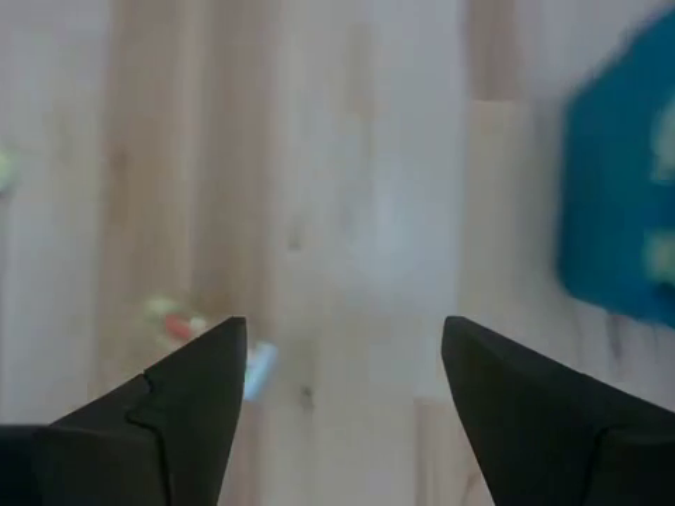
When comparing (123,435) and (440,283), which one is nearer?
(123,435)

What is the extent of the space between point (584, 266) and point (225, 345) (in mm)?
182

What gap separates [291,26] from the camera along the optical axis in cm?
22.3

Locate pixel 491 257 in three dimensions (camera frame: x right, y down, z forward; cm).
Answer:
(7.5, 0.3, 23.2)

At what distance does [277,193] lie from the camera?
0.220 meters

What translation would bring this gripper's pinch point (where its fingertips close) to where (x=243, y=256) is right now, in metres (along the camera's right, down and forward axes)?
(-0.047, -0.017, 0.108)

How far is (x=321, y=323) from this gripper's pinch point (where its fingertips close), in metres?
0.113

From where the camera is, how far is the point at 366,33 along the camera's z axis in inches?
8.97

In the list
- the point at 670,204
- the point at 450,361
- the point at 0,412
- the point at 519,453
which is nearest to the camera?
the point at 519,453

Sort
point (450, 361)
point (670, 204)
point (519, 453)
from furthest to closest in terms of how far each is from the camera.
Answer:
point (670, 204) > point (450, 361) > point (519, 453)

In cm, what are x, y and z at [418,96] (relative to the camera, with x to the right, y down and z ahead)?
(3.9, -7.8, 23.0)

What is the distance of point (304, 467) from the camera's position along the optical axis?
21.8 centimetres

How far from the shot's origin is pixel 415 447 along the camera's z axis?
0.225m

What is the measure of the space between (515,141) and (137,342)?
210mm

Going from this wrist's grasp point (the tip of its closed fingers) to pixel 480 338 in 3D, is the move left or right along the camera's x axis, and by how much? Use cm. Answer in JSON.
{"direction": "right", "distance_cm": 2.6}

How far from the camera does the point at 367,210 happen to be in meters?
0.225

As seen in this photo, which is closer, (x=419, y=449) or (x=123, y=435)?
(x=123, y=435)

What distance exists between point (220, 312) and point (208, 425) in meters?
0.144

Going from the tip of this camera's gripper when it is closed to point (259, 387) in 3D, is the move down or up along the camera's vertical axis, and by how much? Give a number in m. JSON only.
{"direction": "down", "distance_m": 0.045}

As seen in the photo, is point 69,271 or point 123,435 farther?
point 69,271

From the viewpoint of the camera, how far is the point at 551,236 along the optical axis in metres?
0.236

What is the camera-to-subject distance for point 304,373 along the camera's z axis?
0.719 ft

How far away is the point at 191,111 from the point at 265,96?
0.119ft

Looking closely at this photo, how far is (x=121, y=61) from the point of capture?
21.3cm

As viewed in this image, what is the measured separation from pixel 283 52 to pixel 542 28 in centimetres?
13.2

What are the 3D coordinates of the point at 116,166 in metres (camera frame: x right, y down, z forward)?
(-0.106, -0.041, 0.211)

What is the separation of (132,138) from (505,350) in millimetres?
194
